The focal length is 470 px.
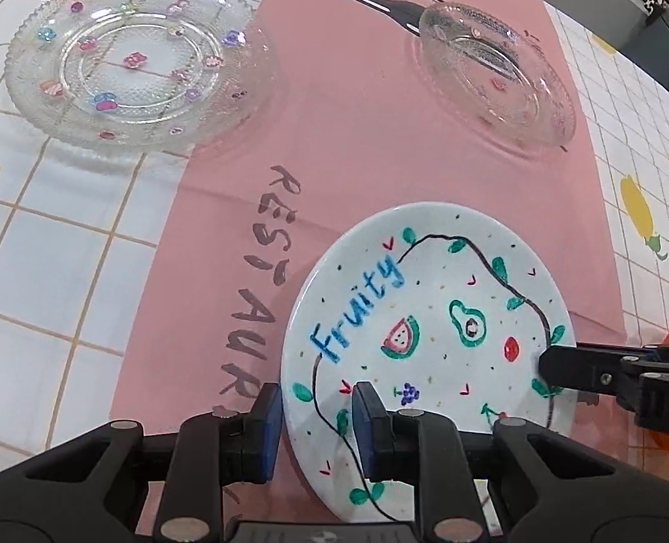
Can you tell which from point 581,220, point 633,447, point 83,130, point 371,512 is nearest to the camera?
point 371,512

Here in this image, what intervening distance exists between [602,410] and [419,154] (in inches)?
7.66

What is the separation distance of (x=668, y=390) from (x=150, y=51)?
0.291 metres

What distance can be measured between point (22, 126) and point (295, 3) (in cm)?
20.0

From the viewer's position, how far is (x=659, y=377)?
0.131m

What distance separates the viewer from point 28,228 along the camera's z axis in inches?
6.72

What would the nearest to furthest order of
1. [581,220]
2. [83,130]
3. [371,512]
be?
[371,512], [83,130], [581,220]

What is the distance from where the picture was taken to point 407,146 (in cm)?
26.6

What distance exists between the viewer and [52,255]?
6.72 inches

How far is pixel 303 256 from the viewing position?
21.2 centimetres

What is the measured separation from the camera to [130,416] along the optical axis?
160mm

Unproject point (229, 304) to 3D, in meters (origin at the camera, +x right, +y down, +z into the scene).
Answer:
(-0.044, 0.014, 0.191)

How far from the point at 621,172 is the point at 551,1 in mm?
1337

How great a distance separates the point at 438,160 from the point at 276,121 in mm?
99

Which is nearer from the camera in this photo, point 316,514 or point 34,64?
point 316,514

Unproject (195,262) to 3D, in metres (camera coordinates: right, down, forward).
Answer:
(-0.059, -0.004, 0.193)

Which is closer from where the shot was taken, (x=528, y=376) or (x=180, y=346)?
(x=180, y=346)

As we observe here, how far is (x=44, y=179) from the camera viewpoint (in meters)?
0.181

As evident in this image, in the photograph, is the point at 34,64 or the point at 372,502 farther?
the point at 34,64

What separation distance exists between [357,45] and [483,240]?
17.2 cm

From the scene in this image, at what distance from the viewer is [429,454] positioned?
0.275 feet

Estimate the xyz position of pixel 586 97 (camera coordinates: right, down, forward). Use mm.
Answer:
(253, -176, 397)

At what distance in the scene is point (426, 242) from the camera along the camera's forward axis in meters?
0.193
